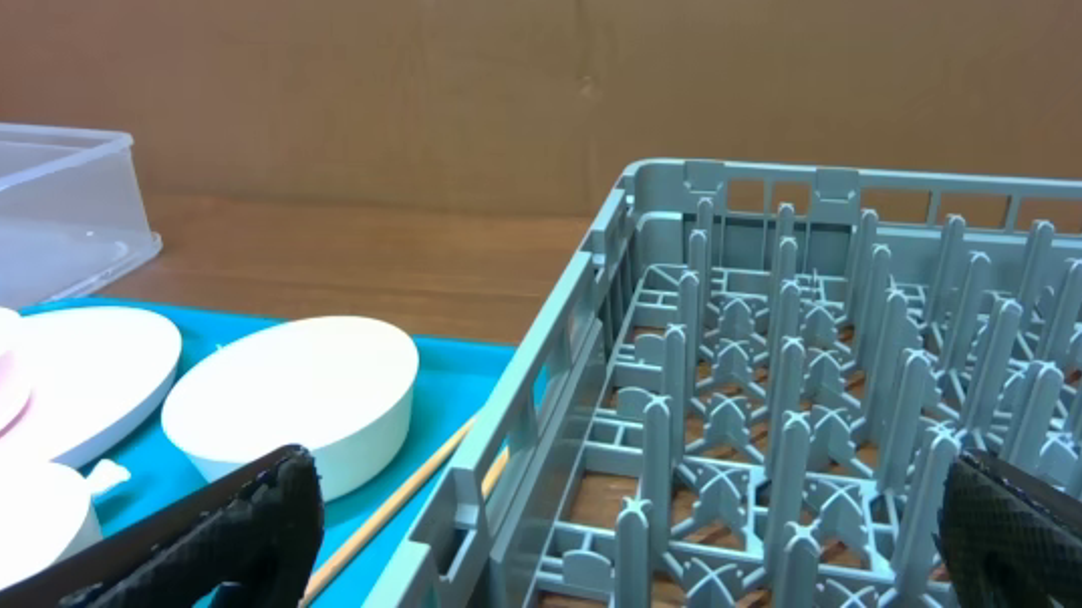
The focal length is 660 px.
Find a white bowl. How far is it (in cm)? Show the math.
Position in the image: (305, 385)
Edge pixels: (180, 380), (410, 420)
Size in pixels = sqrt((410 - 180)**2 + (420 - 380)**2) = 233 px
Real size ~ 11.8 cm
Depth = focal length * real size / size in pixels = 660 * 11.8 / 233 = 33.4 cm
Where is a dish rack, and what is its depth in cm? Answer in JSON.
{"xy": [784, 345], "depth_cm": 29.3}
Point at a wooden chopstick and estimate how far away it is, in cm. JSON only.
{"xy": [403, 494], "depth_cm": 32.0}
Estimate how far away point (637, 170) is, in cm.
47.7
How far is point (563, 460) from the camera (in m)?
0.30
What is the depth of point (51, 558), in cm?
19.5
